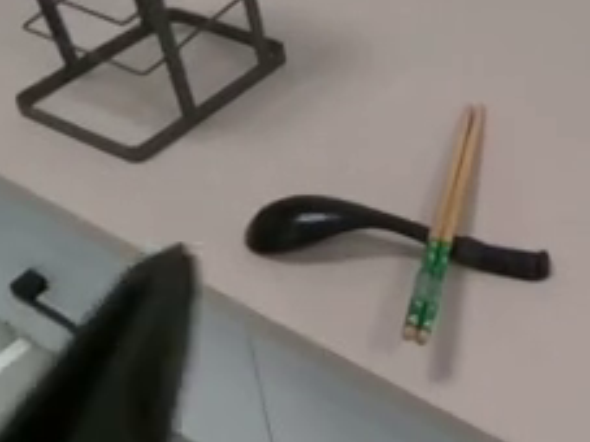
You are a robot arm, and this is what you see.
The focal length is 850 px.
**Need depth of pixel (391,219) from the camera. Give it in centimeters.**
44.9 cm.

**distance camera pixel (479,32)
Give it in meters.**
0.647 m.

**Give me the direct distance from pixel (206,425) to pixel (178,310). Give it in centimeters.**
53.5 cm.

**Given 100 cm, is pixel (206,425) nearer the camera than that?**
Yes.

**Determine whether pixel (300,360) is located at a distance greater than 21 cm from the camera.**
Yes.

